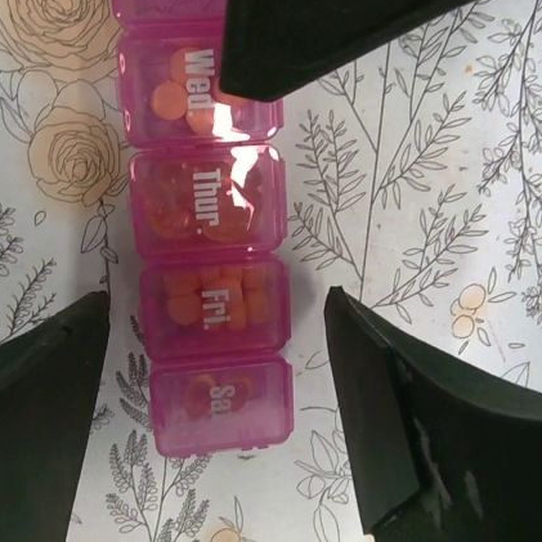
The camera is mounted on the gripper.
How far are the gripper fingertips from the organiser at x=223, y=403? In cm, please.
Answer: From the end effector fingertips to the organiser at x=223, y=403 it is 2.8 centimetres.
